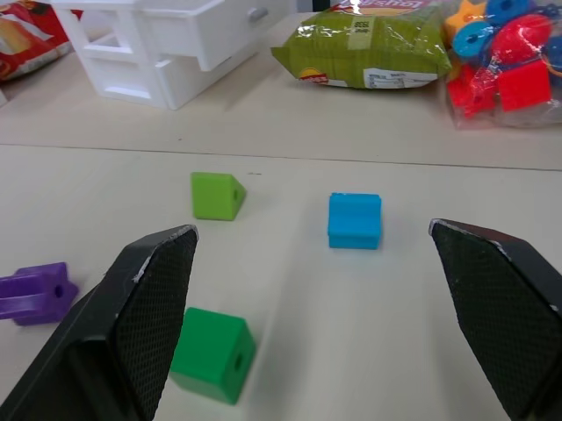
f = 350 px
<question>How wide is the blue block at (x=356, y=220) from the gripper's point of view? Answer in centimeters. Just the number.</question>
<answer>2.9</answer>
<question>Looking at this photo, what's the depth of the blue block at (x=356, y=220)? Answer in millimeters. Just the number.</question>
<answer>191</answer>
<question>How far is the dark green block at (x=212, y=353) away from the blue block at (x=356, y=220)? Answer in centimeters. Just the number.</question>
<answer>10.2</answer>
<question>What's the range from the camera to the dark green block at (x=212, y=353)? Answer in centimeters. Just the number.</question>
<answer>13.6</answer>
